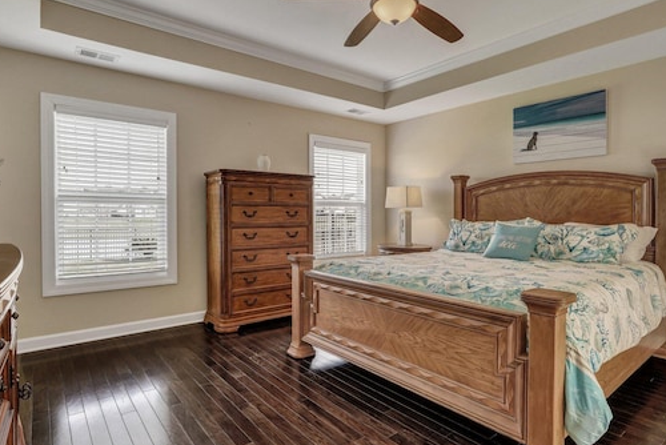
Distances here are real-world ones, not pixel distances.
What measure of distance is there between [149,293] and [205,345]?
35.3 inches

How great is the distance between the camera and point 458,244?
402 centimetres

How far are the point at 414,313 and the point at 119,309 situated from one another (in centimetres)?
294

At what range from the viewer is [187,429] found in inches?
89.7

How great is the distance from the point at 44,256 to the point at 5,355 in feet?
8.39

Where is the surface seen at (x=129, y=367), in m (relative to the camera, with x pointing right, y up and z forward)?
(-1.51, -1.08, 3.19)

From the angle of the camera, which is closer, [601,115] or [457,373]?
[457,373]

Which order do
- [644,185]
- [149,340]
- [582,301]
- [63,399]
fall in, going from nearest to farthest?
[582,301], [63,399], [644,185], [149,340]

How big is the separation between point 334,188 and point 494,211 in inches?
83.4

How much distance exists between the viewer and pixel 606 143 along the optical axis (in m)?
3.54

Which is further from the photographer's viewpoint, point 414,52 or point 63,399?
point 414,52

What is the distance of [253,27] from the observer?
3570 mm

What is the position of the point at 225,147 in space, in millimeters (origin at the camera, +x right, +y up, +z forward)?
(-1160, 825, 4533)

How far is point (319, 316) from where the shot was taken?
3.23 meters

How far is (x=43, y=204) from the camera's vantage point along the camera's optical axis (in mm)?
3601

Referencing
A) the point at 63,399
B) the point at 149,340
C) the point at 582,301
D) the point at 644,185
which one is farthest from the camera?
the point at 149,340

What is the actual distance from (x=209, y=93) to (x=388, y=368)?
3380 millimetres

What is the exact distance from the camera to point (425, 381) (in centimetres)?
231

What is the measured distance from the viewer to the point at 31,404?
262 centimetres

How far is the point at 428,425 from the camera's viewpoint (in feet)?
7.30

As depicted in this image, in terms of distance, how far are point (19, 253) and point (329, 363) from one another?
2.12m

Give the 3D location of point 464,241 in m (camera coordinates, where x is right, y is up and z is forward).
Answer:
(1.33, -0.19, 3.99)

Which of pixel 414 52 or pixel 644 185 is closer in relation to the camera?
pixel 644 185
